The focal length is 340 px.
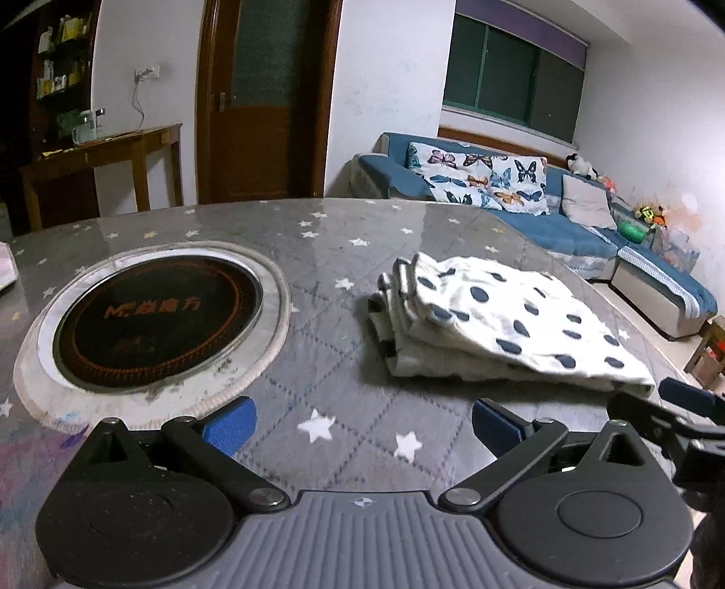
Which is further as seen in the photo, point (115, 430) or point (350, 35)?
point (350, 35)

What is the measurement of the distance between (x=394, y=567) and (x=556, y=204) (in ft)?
9.753

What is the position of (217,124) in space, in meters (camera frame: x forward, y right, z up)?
(1.907, -1.030, 1.350)

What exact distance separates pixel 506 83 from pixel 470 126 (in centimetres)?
79.9

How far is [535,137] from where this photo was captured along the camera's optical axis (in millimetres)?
2647

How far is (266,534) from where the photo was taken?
4.8 centimetres

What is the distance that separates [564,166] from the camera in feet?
8.629

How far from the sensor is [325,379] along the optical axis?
0.241 metres

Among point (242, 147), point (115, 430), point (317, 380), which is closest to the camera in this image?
point (115, 430)

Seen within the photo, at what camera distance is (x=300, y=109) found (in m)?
2.021

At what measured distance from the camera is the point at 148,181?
182.7 centimetres

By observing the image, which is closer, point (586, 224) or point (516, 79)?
point (586, 224)

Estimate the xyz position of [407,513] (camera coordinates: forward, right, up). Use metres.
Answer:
(0.056, 0.008, -0.037)

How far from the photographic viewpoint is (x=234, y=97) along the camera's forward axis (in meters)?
1.857

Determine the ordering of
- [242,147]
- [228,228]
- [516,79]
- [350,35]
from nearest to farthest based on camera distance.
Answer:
[228,228] < [350,35] < [242,147] < [516,79]

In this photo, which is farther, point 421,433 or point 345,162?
point 345,162

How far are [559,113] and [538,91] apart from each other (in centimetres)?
38.9

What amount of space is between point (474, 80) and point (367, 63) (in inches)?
54.13

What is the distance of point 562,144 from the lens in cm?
275.8

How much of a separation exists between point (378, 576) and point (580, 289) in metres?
0.506

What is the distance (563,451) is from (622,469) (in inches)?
0.96

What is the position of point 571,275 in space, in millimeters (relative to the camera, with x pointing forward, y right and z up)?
(463, 329, 68)

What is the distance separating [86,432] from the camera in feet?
0.535
